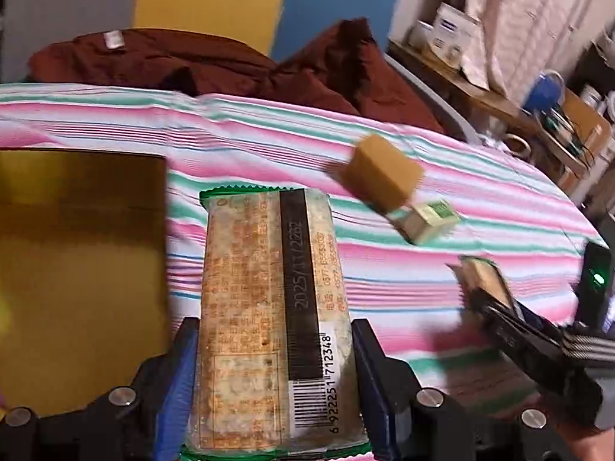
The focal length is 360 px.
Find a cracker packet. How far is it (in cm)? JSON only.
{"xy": [271, 321], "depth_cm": 10.9}
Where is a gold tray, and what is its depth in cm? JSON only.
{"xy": [87, 244], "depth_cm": 23.7}
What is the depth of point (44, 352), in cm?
17.4
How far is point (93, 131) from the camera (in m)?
0.330
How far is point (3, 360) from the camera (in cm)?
16.0
